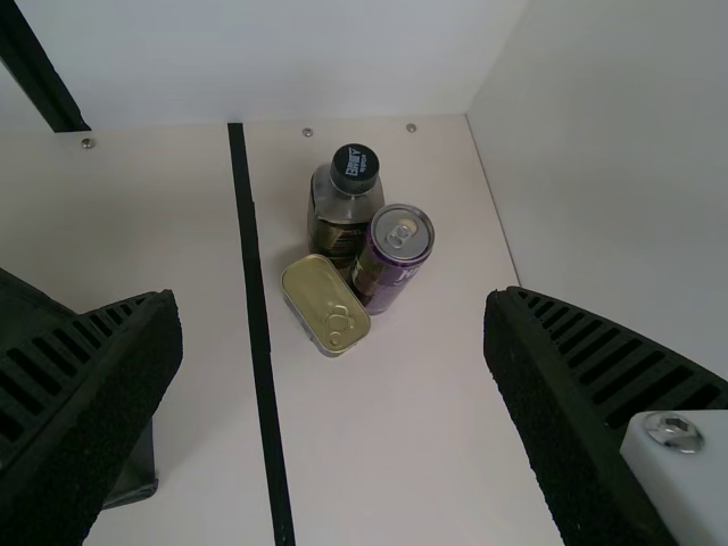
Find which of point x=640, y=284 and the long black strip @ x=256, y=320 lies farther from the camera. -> long black strip @ x=256, y=320
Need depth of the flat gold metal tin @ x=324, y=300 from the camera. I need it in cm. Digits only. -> 44.3
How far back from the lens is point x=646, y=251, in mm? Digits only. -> 370
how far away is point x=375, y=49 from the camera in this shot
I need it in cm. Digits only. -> 49.5
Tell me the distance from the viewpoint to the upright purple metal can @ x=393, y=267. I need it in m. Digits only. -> 0.369
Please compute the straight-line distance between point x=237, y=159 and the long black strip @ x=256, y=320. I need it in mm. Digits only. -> 202
